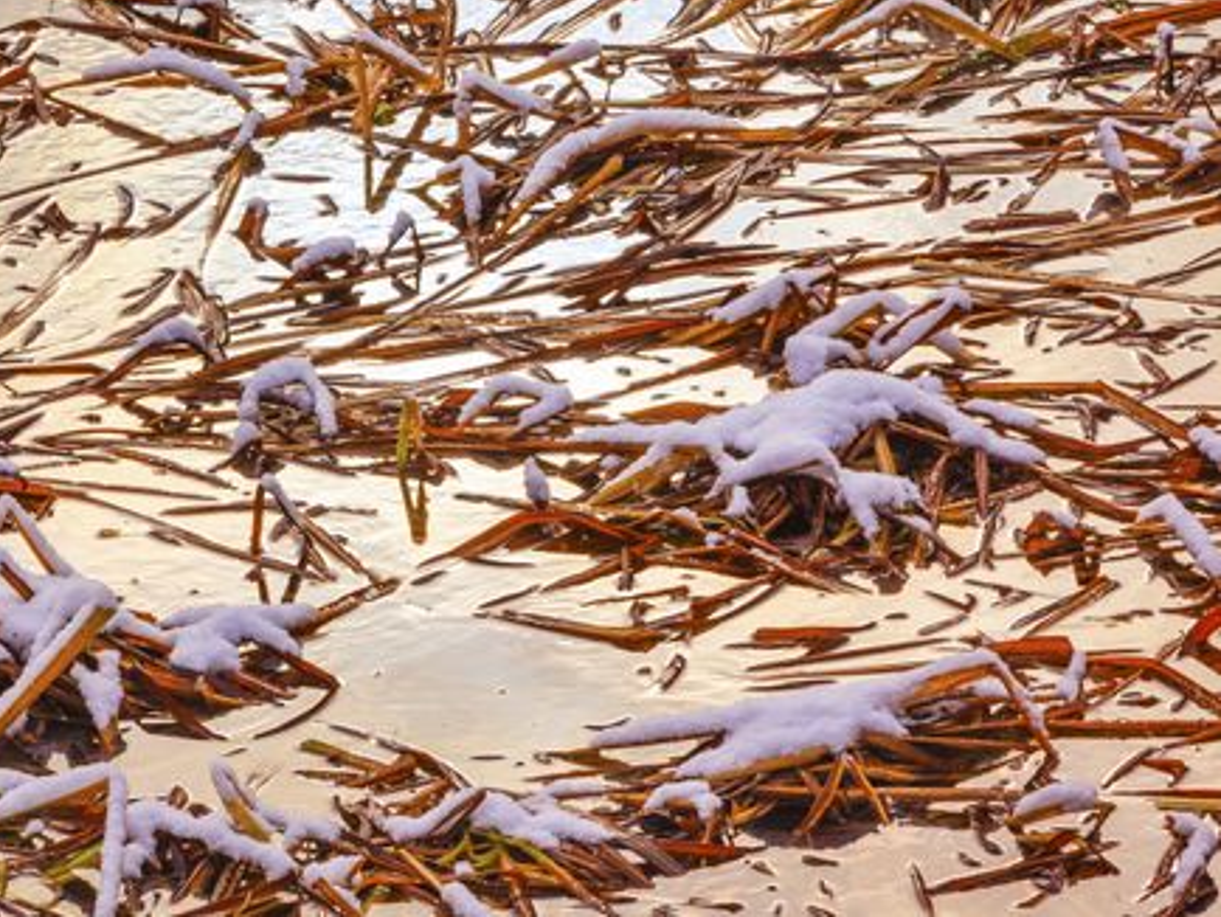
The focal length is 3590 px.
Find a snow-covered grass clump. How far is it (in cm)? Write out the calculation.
Position in the image: (814, 437)
Opposite edges: (578, 437), (1033, 448)
Apparent span = √((1033 − 578)² + (448 − 437)²) = 455 px
Physical span ≈ 60.0 cm
Distance from the camera = focal length × physical span ÷ apparent span = 3590 × 60.0 ÷ 455 = 473.4 cm
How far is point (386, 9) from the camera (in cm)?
599.8
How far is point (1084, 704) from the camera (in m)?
4.343
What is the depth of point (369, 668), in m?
4.506
